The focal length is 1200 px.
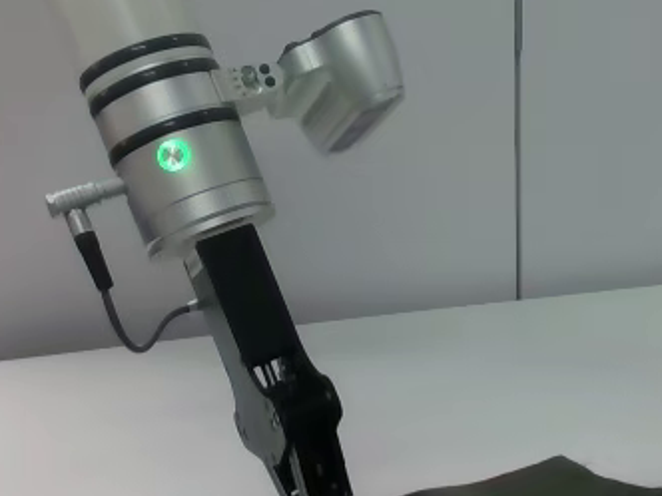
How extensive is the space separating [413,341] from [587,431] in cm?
16.8

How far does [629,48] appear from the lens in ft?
2.789

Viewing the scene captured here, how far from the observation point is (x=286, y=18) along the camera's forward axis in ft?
2.642

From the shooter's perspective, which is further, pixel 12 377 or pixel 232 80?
pixel 12 377

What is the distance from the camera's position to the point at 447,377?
744 millimetres

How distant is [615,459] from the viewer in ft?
2.065

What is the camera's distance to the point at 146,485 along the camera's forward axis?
64.8 cm

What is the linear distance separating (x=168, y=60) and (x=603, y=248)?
479mm

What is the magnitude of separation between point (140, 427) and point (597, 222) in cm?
37.2

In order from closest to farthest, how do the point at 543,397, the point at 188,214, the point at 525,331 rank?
the point at 188,214 → the point at 543,397 → the point at 525,331

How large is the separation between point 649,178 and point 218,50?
0.331m

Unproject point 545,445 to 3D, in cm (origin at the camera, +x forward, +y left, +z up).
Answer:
(64.9, -11.5, -10.6)

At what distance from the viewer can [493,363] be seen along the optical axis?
0.759 m

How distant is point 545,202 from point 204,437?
323 millimetres

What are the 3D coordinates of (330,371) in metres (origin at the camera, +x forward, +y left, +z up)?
(0.762, 0.000, -0.077)

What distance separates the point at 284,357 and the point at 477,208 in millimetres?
379

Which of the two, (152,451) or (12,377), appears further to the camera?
(12,377)

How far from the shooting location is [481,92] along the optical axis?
84.2 centimetres

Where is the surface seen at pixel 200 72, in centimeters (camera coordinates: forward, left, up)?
(51.4, 5.5, 7.4)

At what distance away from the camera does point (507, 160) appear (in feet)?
2.826

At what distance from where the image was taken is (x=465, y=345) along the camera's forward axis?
791 mm

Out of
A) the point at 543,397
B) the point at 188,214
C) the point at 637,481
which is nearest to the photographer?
the point at 188,214

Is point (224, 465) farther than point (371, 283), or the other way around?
point (371, 283)
